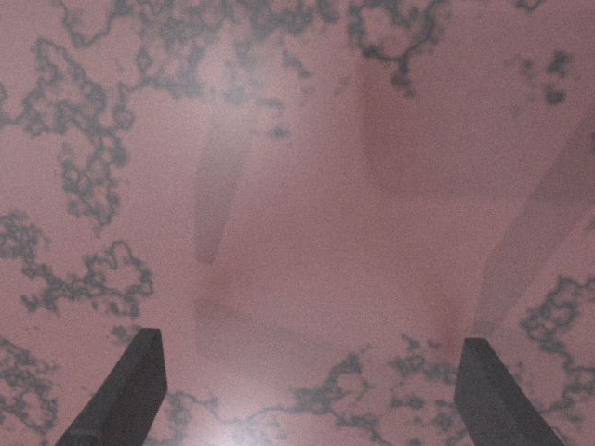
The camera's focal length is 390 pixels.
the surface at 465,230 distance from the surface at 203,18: 7.8 cm
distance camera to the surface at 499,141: 8.7 cm
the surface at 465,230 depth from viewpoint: 9.3 cm
